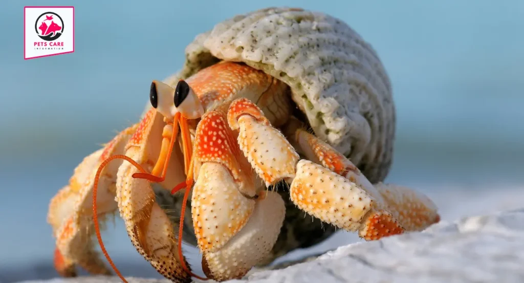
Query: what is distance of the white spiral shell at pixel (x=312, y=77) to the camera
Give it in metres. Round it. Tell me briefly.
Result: 0.11 m or so.
